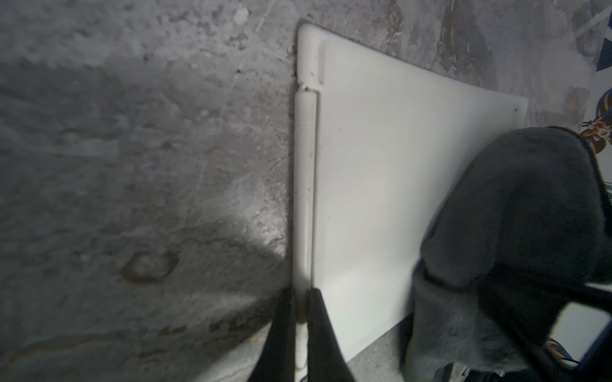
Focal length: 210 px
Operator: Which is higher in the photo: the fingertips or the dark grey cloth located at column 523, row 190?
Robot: The dark grey cloth located at column 523, row 190 is higher in the photo.
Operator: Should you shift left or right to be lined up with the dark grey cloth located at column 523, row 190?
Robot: The answer is right.
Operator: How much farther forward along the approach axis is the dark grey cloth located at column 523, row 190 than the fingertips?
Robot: Around 5 centimetres forward.
